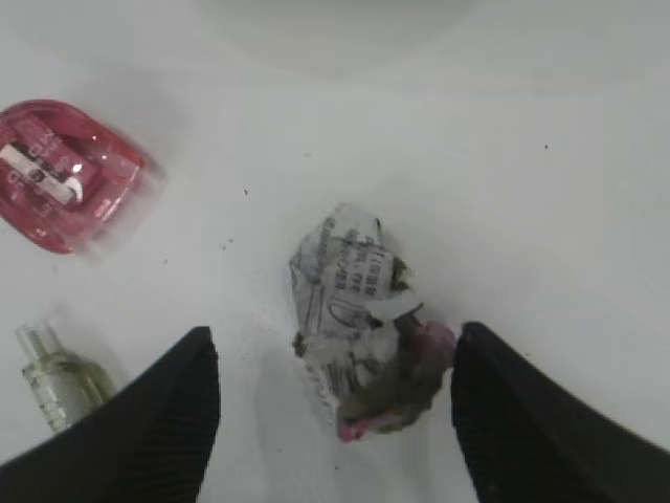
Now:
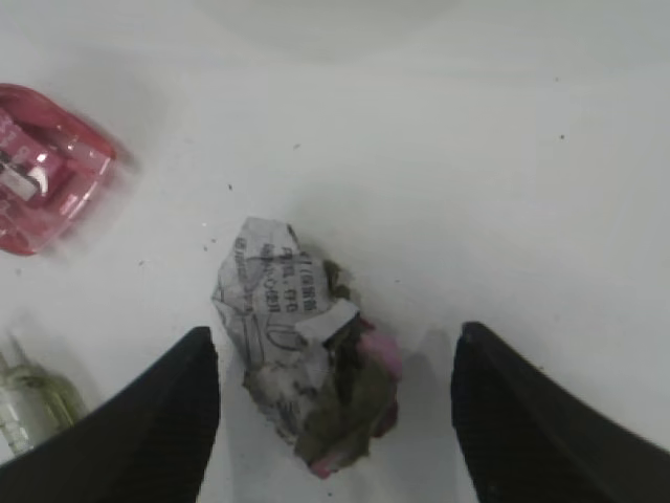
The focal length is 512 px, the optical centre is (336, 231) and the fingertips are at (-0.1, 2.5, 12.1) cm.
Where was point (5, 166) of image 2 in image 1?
[46, 174]
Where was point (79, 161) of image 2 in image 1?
[111, 169]
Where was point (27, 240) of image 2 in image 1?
[64, 240]
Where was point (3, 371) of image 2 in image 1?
[43, 357]
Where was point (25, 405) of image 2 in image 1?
[63, 387]
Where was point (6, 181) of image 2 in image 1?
[47, 188]
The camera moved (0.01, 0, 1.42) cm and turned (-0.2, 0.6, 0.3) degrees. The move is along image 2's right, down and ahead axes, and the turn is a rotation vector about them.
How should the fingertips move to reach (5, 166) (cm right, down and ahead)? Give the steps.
In image 1: (46, 174)
Lens distortion: small
Corrected for the turn = (46, 174) rotated by (0.2, -0.6, -0.3) degrees = (38, 173)
Disparity in x = 38 − 5 = 33 px
Pixels from centre = 38 − 336 = -298 px
Depth = (focal length × move right − pixels from centre × move ahead) / disparity = (512 × 0.01 − (-298) × 1.42) / 33 = (5.12 − (-423.16)) / 33 = 428.28 / 33 = 13.0 cm
Right of the camera = (x − centre x) × depth / focal length = (5 − 336) × 13.0 / 512 = -8.4 cm
Down from the camera = (y − centre y) × depth / focal length = (166 − 231) × 13.0 / 512 = -1.7 cm
From the fingertips = (right, down, depth) − fingertips = (-8.4, -1.7, 13.0) − (-0.1, 2.5, 12.1) = (-8.3, -4.2, 0.9) cm
Between the fingers? no
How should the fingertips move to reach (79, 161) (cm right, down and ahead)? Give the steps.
In image 1: (111, 169)
Lens distortion: small
Corrected for the turn = (111, 169) rotated by (0.2, -0.6, -0.3) degrees = (104, 168)
Disparity in x = 104 − 79 = 25 px
Pixels from centre = 104 − 336 = -232 px
Depth = (focal length × move right − pixels from centre × move ahead) / disparity = (512 × 0.01 − (-232) × 1.42) / 25 = (5.12 − (-329.44)) / 25 = 334.56 / 25 = 13.4 cm
Right of the camera = (x − centre x) × depth / focal length = (79 − 336) × 13.4 / 512 = -6.7 cm
Down from the camera = (y − centre y) × depth / focal length = (161 − 231) × 13.4 / 512 = -1.8 cm
From the fingertips = (right, down, depth) − fingertips = (-6.7, -1.8, 13.4) − (-0.1, 2.5, 12.1) = (-6.6, -4.3, 1.3) cm
Between the fingers? no
